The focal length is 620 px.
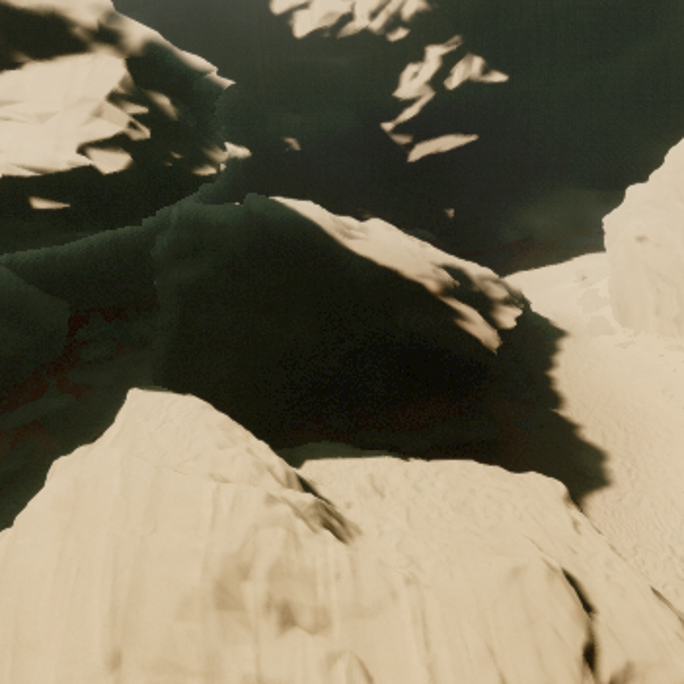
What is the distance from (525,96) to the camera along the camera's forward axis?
2337 inches

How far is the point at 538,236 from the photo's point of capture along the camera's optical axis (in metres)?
64.9

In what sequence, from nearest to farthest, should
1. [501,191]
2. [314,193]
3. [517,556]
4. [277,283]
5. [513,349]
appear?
[517,556] → [277,283] → [513,349] → [314,193] → [501,191]

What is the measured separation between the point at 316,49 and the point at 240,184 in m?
16.6

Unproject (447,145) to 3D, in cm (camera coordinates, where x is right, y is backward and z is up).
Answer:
(1035, -5928, 1944)

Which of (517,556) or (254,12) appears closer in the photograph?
(517,556)

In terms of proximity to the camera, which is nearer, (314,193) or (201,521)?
(201,521)

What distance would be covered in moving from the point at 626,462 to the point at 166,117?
22.6 metres

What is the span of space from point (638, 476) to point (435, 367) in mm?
9668

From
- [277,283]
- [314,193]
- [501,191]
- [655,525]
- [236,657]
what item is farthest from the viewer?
[501,191]

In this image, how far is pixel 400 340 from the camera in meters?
28.3

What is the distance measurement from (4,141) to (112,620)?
45.4ft

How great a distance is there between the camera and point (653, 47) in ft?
206

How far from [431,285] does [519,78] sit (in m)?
36.9

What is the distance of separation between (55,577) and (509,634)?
7899 mm

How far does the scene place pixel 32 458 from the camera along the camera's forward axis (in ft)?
100

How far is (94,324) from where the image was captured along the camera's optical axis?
4450 centimetres

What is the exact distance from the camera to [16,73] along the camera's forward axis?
66.3 feet

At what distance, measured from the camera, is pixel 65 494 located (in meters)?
12.3

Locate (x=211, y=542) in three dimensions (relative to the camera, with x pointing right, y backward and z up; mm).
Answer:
(-2322, -11619, -3532)

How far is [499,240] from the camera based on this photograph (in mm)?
64749

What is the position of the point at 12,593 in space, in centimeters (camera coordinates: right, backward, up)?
(-551, -1103, -415)

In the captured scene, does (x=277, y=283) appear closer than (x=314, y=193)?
Yes
